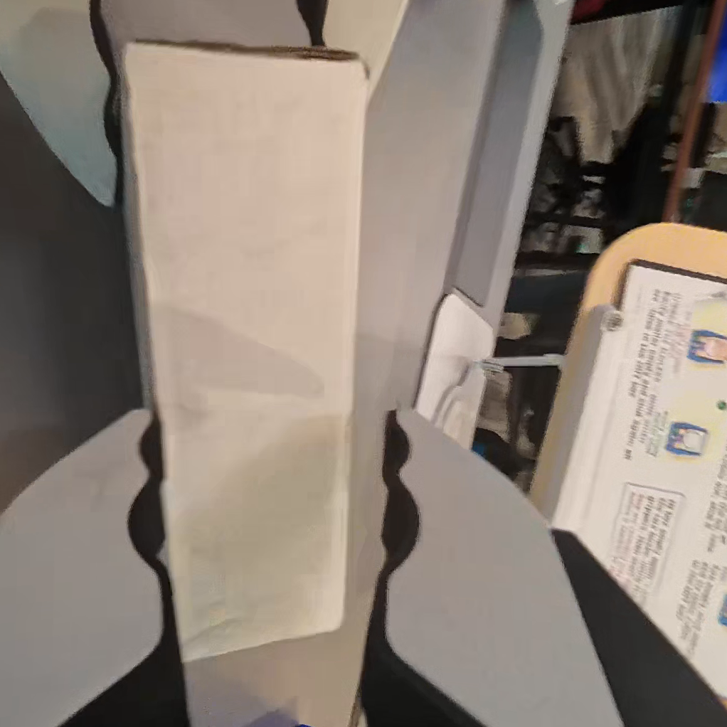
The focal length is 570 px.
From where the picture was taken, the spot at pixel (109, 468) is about 3.8 inches away.
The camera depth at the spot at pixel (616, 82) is 174.5 inches.
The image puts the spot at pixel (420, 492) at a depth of 3.9 inches.
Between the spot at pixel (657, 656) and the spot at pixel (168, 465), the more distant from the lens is the spot at pixel (168, 465).
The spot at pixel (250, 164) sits 5.1 inches from the camera.
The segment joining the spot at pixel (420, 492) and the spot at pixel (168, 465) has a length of 2.7 inches.
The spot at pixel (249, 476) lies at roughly 5.6 inches from the camera.
